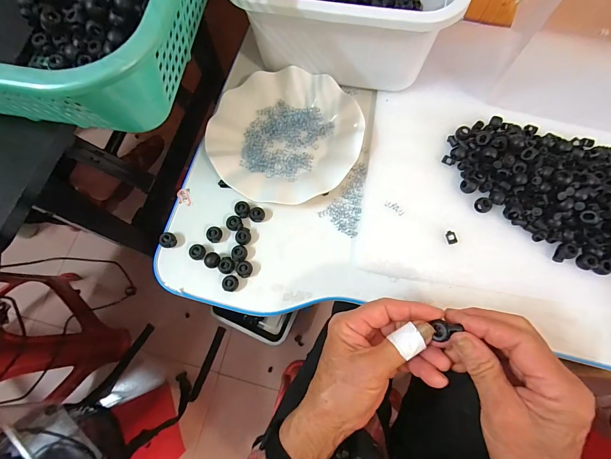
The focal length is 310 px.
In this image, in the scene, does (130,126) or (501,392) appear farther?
(130,126)

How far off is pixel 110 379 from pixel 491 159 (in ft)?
3.682

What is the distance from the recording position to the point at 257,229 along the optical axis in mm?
364

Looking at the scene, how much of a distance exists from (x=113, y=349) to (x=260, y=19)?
3.155 ft

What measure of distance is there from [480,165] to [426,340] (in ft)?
0.770

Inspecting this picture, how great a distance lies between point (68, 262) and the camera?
1.048 metres

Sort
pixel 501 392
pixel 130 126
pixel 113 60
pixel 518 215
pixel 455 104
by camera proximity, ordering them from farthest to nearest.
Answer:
1. pixel 455 104
2. pixel 518 215
3. pixel 130 126
4. pixel 501 392
5. pixel 113 60

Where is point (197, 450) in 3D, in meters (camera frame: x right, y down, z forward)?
(-0.306, 0.626, 0.869)

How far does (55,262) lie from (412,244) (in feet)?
3.804

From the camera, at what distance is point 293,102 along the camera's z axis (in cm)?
40.5

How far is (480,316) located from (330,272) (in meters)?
0.154

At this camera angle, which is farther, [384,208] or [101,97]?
[384,208]

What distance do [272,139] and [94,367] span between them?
0.893 m

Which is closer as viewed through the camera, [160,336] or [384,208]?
[384,208]

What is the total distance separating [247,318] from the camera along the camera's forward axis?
0.923 metres

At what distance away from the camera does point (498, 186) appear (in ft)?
1.167

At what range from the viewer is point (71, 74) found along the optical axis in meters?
0.180

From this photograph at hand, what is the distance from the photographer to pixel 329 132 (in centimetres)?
38.6

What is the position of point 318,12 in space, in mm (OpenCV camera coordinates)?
(13, -218, 307)

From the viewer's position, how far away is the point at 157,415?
2.640ft

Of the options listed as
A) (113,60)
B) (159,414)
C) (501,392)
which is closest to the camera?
(113,60)

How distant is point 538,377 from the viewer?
20.7 centimetres

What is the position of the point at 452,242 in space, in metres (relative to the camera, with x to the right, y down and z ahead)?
(0.166, 0.014, 0.345)
